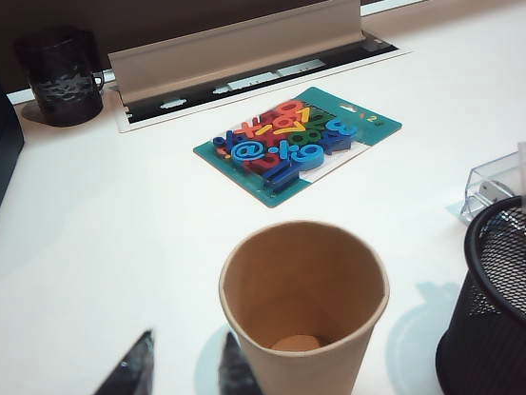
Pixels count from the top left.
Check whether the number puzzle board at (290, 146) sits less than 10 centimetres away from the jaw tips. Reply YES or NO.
NO
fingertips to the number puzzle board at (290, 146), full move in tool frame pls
right 6.6 centimetres, down 10.0 centimetres, forward 32.0 centimetres
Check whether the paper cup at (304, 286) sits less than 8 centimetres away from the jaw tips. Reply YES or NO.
NO
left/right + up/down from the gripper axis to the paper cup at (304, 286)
right 5.0 centimetres, down 9.4 centimetres
